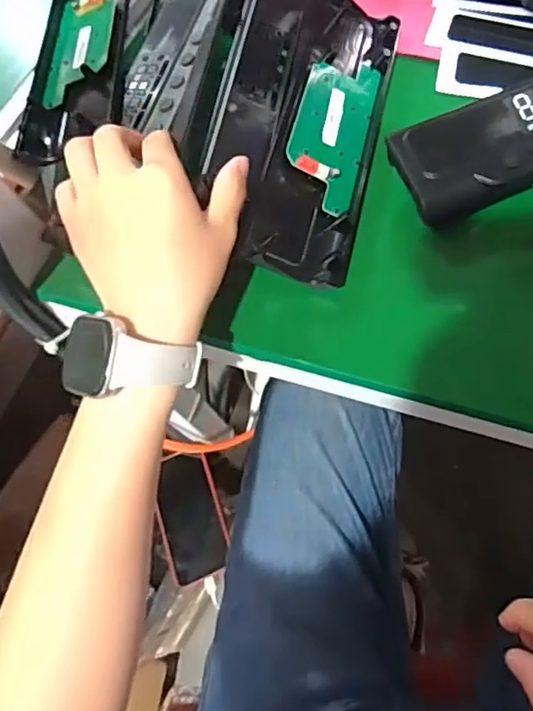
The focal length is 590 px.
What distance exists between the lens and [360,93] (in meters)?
0.42

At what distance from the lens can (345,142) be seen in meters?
0.41

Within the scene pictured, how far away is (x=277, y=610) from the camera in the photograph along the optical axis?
51.4 cm

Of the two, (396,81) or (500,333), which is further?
(396,81)

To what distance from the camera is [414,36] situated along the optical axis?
0.44 meters

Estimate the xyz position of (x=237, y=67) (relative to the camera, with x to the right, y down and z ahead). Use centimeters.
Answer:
(-2.1, -20.4, 40.1)

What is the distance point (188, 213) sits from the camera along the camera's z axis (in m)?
0.33

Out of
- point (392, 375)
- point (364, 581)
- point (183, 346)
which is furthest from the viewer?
point (364, 581)

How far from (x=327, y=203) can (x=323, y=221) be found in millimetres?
12

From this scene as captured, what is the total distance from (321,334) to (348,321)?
19 mm

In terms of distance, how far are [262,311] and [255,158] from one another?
0.10 metres

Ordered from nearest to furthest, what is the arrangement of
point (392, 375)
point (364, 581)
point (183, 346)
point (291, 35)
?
point (183, 346)
point (392, 375)
point (291, 35)
point (364, 581)

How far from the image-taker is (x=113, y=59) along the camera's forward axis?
0.45 meters

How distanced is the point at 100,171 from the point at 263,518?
0.33m

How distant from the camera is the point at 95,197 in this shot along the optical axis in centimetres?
33.2

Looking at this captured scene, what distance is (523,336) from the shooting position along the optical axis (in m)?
0.36

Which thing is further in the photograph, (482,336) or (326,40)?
(326,40)

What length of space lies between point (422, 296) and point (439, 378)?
0.179 ft

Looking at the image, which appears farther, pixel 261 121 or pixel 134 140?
pixel 261 121

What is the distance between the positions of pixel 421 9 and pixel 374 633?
52.1 cm

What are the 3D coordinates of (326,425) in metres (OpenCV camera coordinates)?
(0.057, 0.060, 0.559)

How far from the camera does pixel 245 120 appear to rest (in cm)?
39.3

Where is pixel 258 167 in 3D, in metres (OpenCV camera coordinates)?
(-0.006, -0.125, 0.385)
